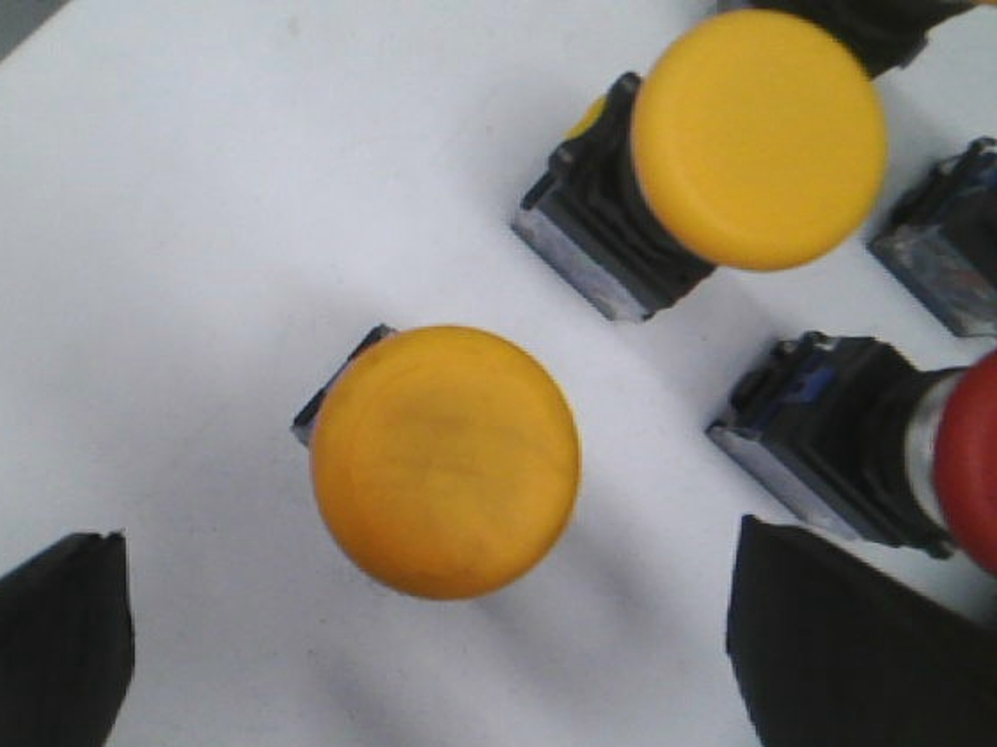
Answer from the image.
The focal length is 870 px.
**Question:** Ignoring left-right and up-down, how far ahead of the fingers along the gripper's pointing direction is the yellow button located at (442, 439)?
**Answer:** 1.2 centimetres.

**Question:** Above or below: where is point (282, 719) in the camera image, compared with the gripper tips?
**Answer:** Below.

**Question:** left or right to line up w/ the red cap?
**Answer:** Right.

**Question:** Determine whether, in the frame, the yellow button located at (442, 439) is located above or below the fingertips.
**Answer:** Above.

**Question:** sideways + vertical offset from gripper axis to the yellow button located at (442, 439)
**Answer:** 0.2 centimetres right; 2.3 centimetres up.

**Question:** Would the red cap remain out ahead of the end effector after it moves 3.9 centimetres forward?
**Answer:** No.

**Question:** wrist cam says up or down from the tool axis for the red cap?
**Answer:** Up.

